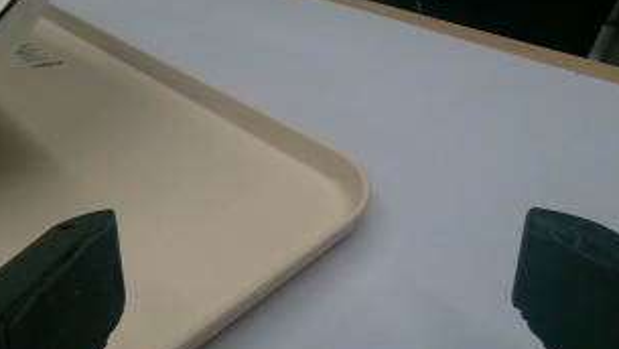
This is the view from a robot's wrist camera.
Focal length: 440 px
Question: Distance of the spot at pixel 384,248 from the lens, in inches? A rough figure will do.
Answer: About 7 inches from the camera.

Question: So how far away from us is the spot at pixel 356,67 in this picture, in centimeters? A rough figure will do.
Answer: It's about 32 centimeters away.

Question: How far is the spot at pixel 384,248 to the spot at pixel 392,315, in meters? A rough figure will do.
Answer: approx 0.03 meters

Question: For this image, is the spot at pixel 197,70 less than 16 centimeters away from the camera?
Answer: nope

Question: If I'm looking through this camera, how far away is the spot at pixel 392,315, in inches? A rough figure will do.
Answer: Approximately 6 inches.

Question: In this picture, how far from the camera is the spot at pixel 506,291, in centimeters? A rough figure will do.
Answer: The spot at pixel 506,291 sits about 17 centimeters away.

